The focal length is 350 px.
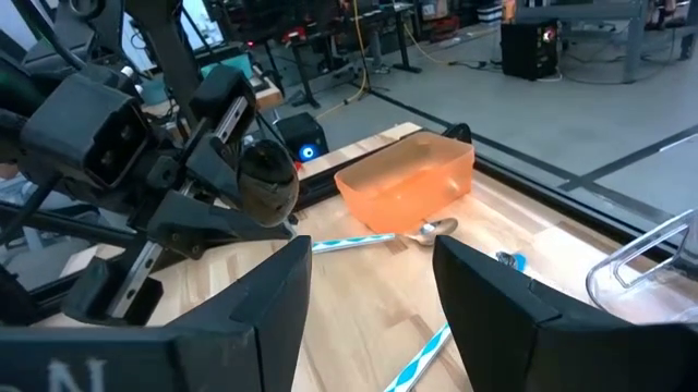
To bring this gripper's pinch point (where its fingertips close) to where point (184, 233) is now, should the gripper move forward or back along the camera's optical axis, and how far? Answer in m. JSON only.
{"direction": "forward", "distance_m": 0.111}

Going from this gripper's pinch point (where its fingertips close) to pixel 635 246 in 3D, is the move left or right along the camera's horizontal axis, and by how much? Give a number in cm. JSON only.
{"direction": "right", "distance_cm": 19.2}

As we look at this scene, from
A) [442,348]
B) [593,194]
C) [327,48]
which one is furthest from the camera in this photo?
[327,48]

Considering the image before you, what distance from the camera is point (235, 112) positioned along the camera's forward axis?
26.1cm

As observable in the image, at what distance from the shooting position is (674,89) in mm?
2392

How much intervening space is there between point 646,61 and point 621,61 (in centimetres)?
17.2

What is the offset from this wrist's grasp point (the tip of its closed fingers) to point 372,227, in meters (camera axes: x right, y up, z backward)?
(0.025, -0.029, -0.389)

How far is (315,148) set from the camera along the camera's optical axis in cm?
207.9

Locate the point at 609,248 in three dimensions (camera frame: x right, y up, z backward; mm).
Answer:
(283, -60, -378)

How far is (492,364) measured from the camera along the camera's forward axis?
0.07m

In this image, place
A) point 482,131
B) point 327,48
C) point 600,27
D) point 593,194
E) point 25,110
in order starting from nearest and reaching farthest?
point 25,110, point 593,194, point 482,131, point 600,27, point 327,48

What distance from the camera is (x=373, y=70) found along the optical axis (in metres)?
4.53

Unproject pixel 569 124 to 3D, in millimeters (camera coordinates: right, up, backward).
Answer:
(1498, 459, -2359)

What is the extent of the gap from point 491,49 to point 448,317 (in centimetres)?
481.0

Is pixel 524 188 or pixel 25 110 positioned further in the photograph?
pixel 524 188

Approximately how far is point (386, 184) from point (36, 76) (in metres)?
0.46

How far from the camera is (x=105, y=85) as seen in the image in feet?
0.61

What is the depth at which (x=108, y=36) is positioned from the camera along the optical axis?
29.4cm

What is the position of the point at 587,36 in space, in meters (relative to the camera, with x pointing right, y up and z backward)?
(2.213, 1.440, -3.220)

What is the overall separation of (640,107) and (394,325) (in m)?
2.80

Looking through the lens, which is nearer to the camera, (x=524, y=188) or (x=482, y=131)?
(x=524, y=188)

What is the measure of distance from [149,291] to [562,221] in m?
0.44

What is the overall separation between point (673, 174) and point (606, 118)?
75.6 centimetres

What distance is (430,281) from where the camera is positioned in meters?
0.41

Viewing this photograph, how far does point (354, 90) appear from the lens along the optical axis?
4197 millimetres

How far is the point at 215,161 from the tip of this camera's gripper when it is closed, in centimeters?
15.4
